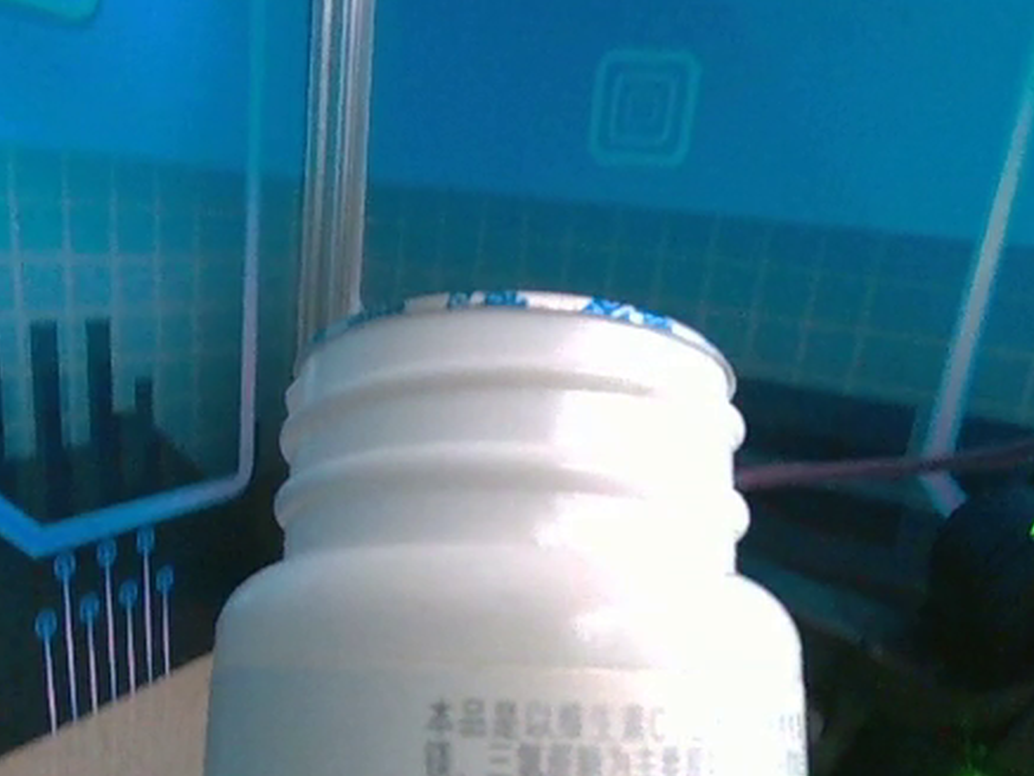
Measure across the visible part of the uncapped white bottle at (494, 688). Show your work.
Physical span: about 4.3 cm
Edges: (211, 688), (803, 688)
Span in the image = 803 - 211 = 592 px
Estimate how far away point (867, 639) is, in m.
0.26
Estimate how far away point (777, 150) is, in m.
0.62
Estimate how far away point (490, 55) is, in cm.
70.2
